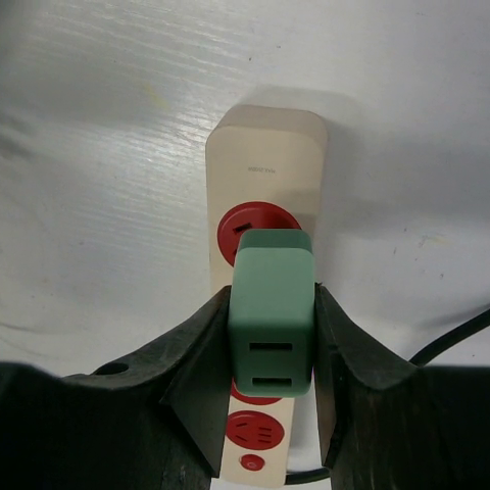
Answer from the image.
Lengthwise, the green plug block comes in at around 6 cm.
